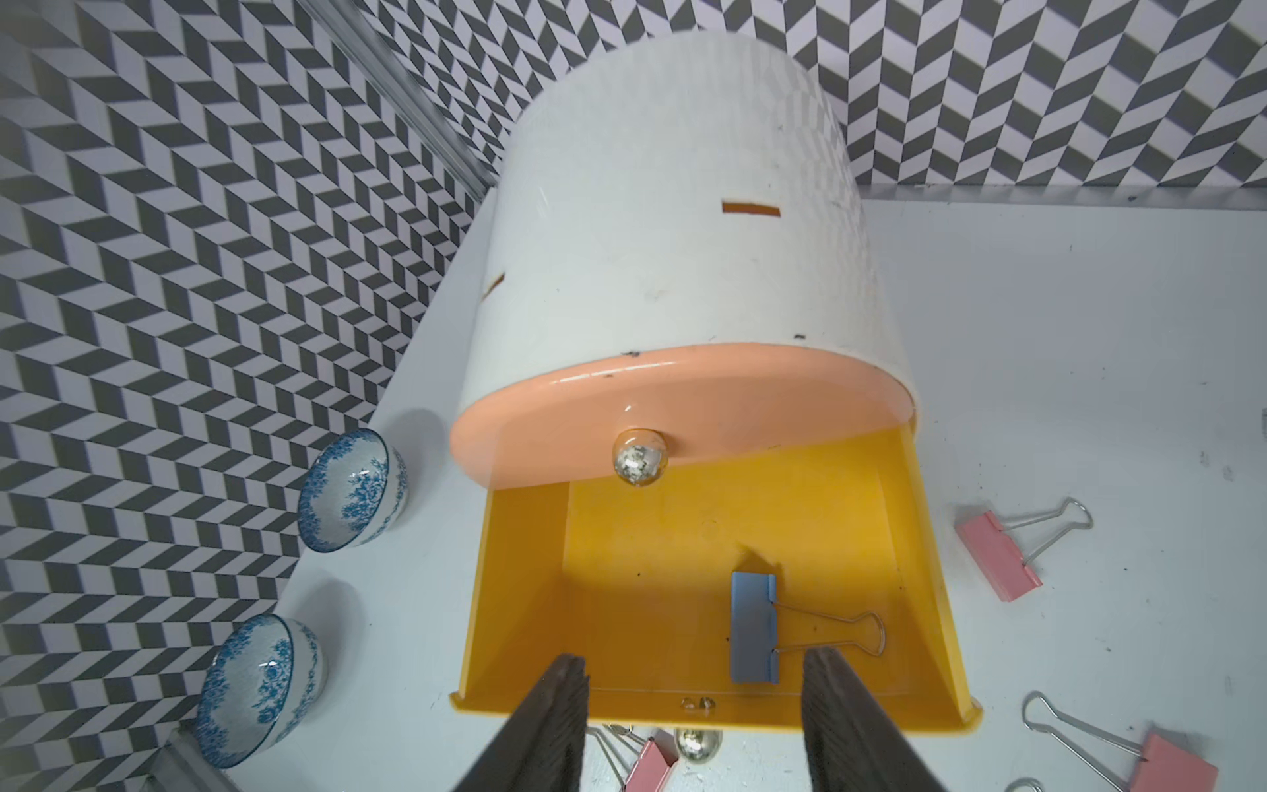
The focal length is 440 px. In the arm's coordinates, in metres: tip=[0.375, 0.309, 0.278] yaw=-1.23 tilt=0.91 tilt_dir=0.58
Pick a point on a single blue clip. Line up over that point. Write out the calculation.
Single blue clip: pixel (753, 627)
Going straight down, the gripper lands at: (760, 638)
Gap right in the picture ≈ -0.003 m
Gap up in the picture ≈ 0.005 m
Picture right, in the arm's axes = (cos(yaw), sin(yaw)) = (cos(-1.23), sin(-1.23)) = (0.334, -0.942)
Picture up, in the arm's axes = (-sin(yaw), cos(yaw)) = (0.942, 0.334)
Move = gap right × picture right + gap up × picture up = -0.003 × (0.334, -0.942) + 0.005 × (0.942, 0.334) = (0.004, 0.004) m
New position = tip + move = (0.375, 0.309) + (0.004, 0.004) = (0.379, 0.313) m
Distance to move = √(0.004² + 0.004²) = 0.006 m
Lined up before moving (within 0.02 m)? 0.006 < 0.02, so yes
